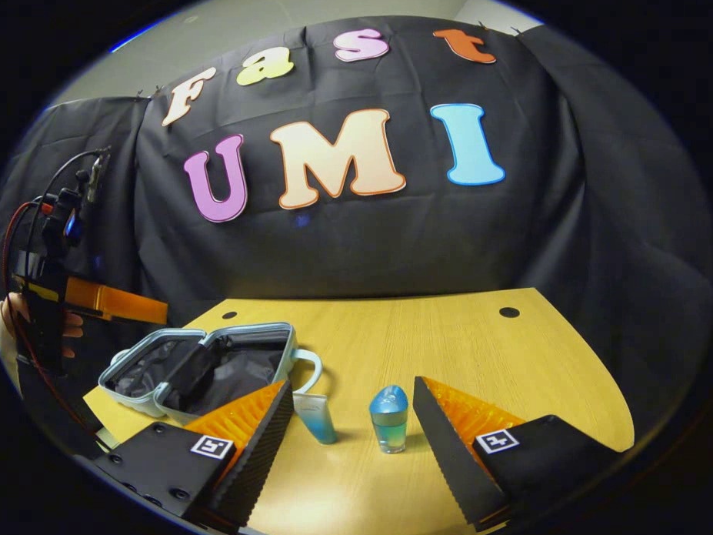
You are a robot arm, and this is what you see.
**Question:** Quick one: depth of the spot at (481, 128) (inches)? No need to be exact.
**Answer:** 21

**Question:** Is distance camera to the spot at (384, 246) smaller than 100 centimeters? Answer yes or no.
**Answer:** yes

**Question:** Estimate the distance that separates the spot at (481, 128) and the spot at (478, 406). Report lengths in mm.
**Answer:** 747

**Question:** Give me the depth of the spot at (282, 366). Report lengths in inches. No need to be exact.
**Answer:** 15

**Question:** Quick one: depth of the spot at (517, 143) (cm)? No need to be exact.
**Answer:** 51

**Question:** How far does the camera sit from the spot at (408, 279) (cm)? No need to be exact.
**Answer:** 72

